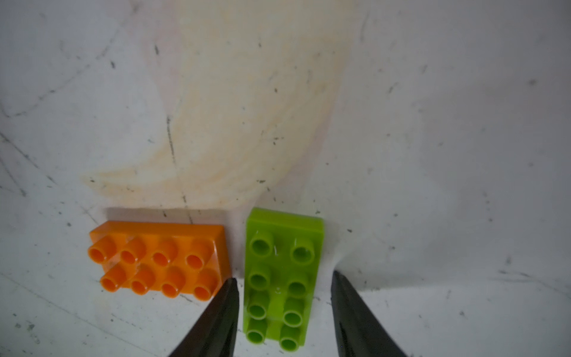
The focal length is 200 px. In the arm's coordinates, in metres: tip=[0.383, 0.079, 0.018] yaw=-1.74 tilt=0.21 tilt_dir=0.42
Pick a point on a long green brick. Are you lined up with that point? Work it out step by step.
Long green brick: at (283, 244)
Spot straight below the gripper: (284, 288)
Gap right in the image ≈ 0.001 m
Gap up in the image ≈ 0.029 m
Image right, in the arm's axes = (cos(yaw), sin(yaw)) = (cos(-1.74), sin(-1.74)) = (-0.168, -0.986)
Image up, in the arm's axes = (-sin(yaw), cos(yaw)) = (0.986, -0.168)
Move = gap right × image right + gap up × image up = 0.001 × (-0.168, -0.986) + 0.029 × (0.986, -0.168) = (0.028, -0.006) m
New position = tip + move = (0.383, 0.079) + (0.028, -0.006) = (0.411, 0.073) m
Length of the move = √(0.028² + (-0.006)²) = 0.029 m
Lined up (within 0.02 m)? 0.029 ≥ 0.02, so no
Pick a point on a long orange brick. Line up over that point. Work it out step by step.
Long orange brick: at (160, 259)
Spot straight below the gripper: (284, 288)
Gap right in the image ≈ -0.053 m
Gap up in the image ≈ 0.016 m
Image right, in the arm's axes = (cos(yaw), sin(yaw)) = (cos(-1.74), sin(-1.74)) = (-0.168, -0.986)
Image up, in the arm's axes = (-sin(yaw), cos(yaw)) = (0.986, -0.168)
Move = gap right × image right + gap up × image up = -0.053 × (-0.168, -0.986) + 0.016 × (0.986, -0.168) = (0.025, 0.050) m
New position = tip + move = (0.383, 0.079) + (0.025, 0.050) = (0.408, 0.129) m
Length of the move = √(0.025² + 0.050²) = 0.056 m
Lined up to begin with (within 0.02 m)? 0.056 ≥ 0.02, so no
